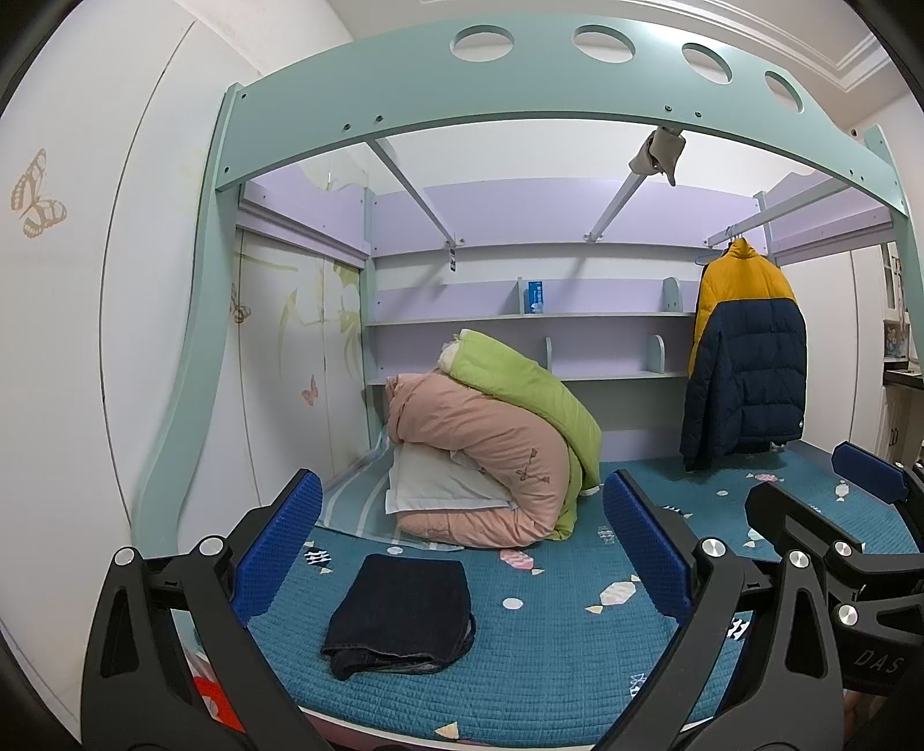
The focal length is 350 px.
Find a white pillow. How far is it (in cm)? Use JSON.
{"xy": [438, 483], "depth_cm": 86.3}
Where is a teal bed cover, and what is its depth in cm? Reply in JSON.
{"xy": [554, 670], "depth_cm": 41.4}
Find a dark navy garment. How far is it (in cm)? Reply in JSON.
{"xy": [401, 616], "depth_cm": 52.3}
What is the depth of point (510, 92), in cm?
42.6
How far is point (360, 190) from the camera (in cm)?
126.4
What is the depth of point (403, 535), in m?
0.859
